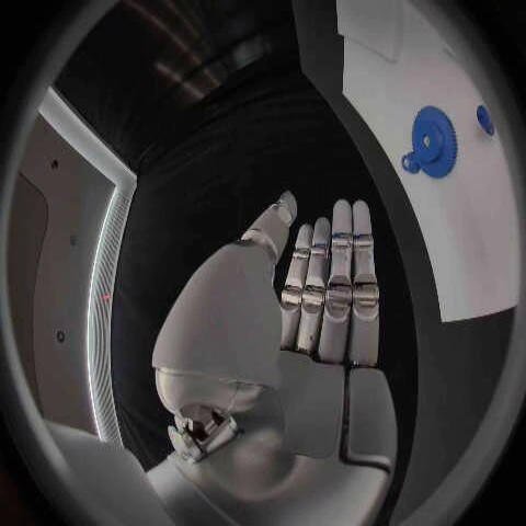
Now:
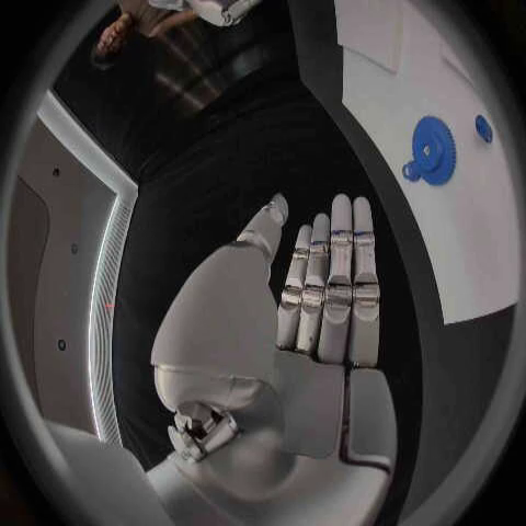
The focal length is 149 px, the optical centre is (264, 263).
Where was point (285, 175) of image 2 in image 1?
[285, 167]
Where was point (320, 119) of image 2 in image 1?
[321, 112]
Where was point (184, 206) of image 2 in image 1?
[183, 196]
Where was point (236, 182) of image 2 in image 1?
[235, 172]
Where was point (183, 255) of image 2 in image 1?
[181, 246]
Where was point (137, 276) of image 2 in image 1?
[136, 267]
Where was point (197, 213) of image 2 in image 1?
[196, 203]
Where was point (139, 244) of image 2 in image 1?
[138, 235]
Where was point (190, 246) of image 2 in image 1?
[188, 236]
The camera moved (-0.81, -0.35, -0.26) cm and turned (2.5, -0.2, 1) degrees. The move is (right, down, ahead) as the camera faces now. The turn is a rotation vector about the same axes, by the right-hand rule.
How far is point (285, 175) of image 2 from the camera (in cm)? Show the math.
In image 1: (285, 167)
Lens distortion: too large to triangulate
Depth ≈ 77.8 cm
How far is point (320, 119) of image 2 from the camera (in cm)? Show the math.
In image 1: (321, 112)
Lens distortion: too large to triangulate
Depth ≈ 79.3 cm
